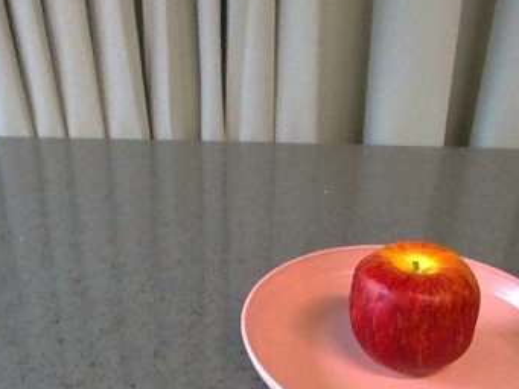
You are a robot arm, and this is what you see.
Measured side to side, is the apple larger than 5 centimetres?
Yes.

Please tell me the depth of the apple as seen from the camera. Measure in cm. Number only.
31.1

